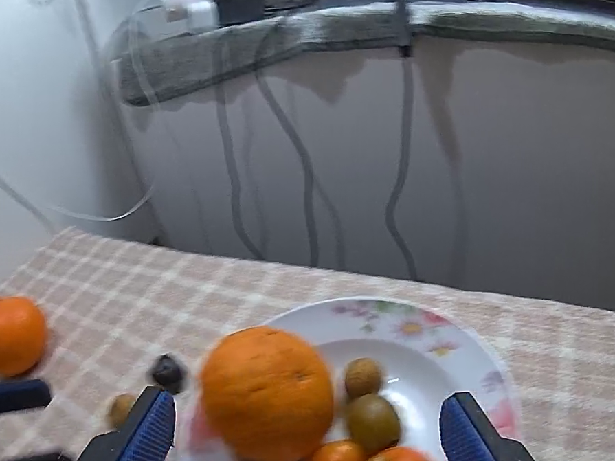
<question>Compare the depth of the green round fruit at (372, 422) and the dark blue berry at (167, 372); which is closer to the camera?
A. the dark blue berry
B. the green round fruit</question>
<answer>B. the green round fruit</answer>
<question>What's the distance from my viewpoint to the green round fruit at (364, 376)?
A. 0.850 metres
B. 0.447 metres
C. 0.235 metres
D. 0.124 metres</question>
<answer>C. 0.235 metres</answer>
